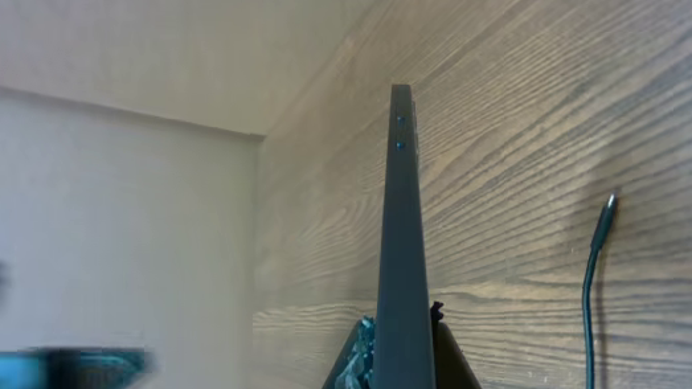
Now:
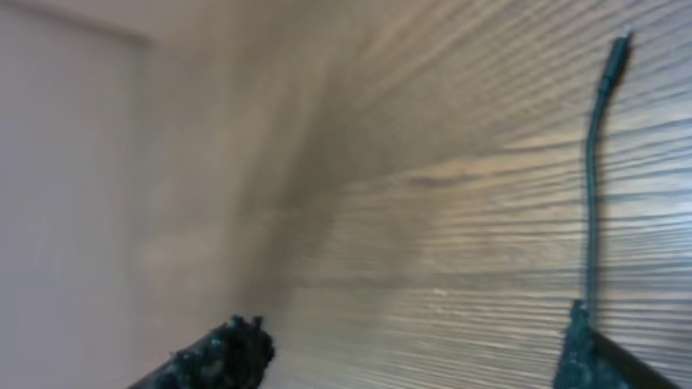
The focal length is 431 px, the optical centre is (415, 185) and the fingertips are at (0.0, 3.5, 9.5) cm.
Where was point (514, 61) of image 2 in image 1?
[532, 205]
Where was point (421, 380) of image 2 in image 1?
out of view
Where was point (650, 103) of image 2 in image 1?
[635, 260]
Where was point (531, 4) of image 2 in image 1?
[543, 160]
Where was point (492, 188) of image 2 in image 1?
[520, 313]
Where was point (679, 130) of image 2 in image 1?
[657, 287]
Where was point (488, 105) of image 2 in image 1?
[515, 239]
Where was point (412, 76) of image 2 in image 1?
[457, 204]
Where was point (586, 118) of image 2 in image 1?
[588, 264]
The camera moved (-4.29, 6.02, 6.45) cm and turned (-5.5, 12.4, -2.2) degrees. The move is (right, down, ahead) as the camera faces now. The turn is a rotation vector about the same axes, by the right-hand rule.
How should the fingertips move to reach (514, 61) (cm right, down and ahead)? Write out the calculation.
Match in image 1: (532, 205)
Lens distortion: small
Without the rotation = (532, 205) rotated by (5.5, -12.4, 2.2) degrees = (436, 166)
Disparity in y = 166 - 61 = 105 px
Pixels from centre = 166 - 185 = -19 px
Depth = (focal length * move down - pixels from centre * move ahead) / disparity = (431 * 6.02 - (-19) * 6.45) / 105 = (2594.62 - (-122.55)) / 105 = 2717.17 / 105 = 25.9 cm
Right of the camera = (x - centre x) * depth / focal length = (514 - 415) * 25.9 / 431 = 5.9 cm
Down from the camera = (y - centre y) * depth / focal length = (61 - 185) * 25.9 / 431 = -7.5 cm
Offset = (right, down, depth) - fingertips = (5.9, -7.5, 25.9) - (0.0, 3.5, 9.5) = (5.9, -11.0, 16.4) cm
Between the fingers? no
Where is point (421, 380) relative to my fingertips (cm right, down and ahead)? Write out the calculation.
Match in image 1: out of view, so can't triangulate
Depth: about 28.6 cm
Right of the camera = (x - centre x) * depth / focal length = (421 - 415) * 28.6 / 431 = 0.4 cm
Down from the camera = (y - centre y) * depth / focal length = (380 - 185) * 28.6 / 431 = 12.9 cm
Offset = (right, down, depth) - fingertips = (0.4, 12.9, 28.6) - (0.0, 3.5, 9.5) = (0.4, 9.4, 19.1) cm
Between the fingers? no
